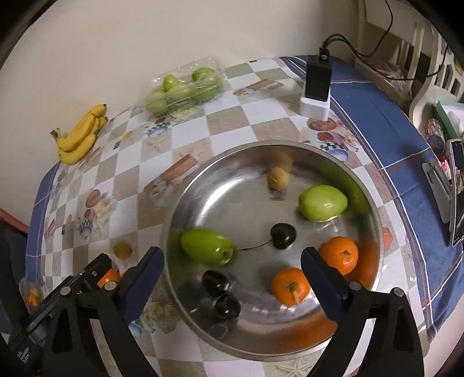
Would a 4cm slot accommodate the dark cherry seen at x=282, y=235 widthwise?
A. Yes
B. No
A
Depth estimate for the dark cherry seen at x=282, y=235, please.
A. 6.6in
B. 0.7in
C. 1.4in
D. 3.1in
A
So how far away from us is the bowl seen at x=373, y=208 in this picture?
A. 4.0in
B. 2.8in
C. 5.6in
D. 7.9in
C
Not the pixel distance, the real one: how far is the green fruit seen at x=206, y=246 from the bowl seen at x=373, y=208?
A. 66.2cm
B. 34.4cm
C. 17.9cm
C
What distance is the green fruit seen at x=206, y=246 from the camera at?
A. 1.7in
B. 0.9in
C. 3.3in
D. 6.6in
D
